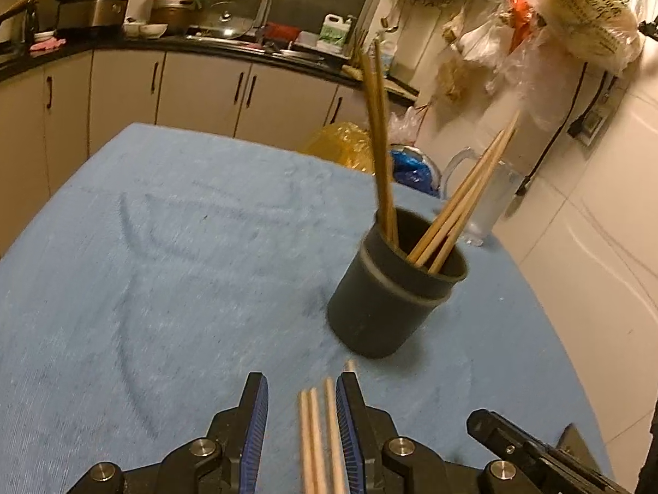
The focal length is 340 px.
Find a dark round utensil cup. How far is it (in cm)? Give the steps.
Location: (382, 298)
Opposite edges: (355, 254), (425, 319)
Apparent span = √((425 - 355)² + (319 - 254)²) = 96 px
True span ≈ 7.0 cm
Depth = focal length · true span / apparent span = 340 · 7.0 / 96 = 24.8 cm
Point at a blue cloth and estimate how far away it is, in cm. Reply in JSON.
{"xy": [189, 261], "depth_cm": 28.4}
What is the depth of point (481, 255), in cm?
49.5
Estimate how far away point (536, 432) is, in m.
0.266
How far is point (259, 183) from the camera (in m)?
0.418
